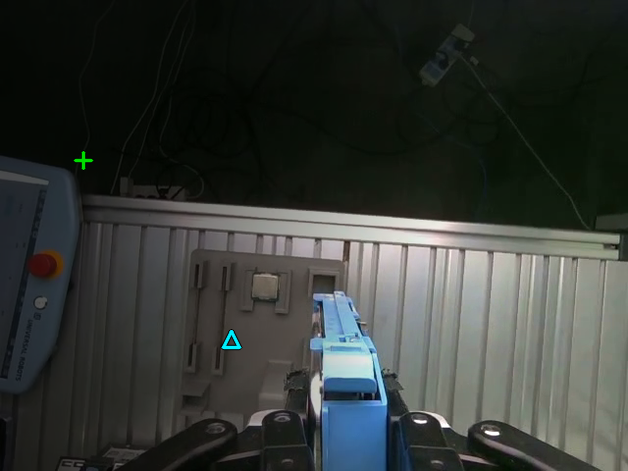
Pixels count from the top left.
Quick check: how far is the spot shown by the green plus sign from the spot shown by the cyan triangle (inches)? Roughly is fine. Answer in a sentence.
The estimated distance from the spot shown by the cyan triangle to the spot shown by the green plus sign is 46 in.
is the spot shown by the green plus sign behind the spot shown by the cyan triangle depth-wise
Yes
